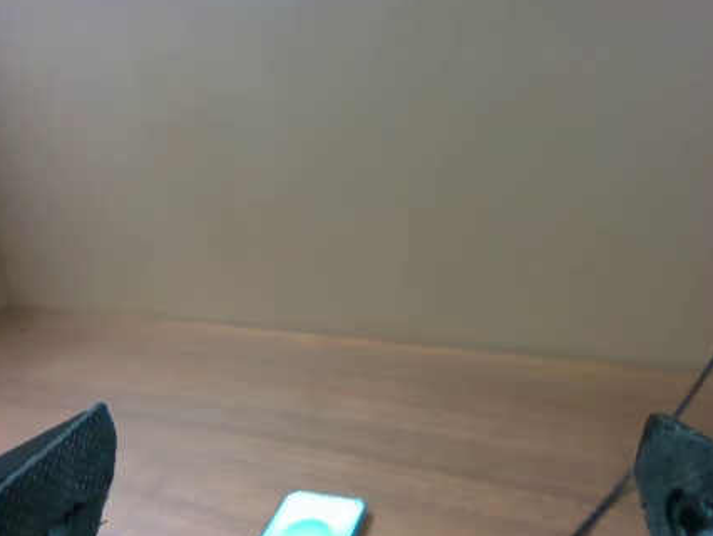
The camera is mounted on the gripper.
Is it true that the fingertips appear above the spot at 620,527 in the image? yes
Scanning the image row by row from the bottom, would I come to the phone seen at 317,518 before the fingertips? yes
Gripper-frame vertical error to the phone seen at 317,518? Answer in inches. down: 11.6
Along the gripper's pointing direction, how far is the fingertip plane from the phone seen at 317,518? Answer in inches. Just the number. 8.5
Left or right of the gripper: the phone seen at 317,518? left
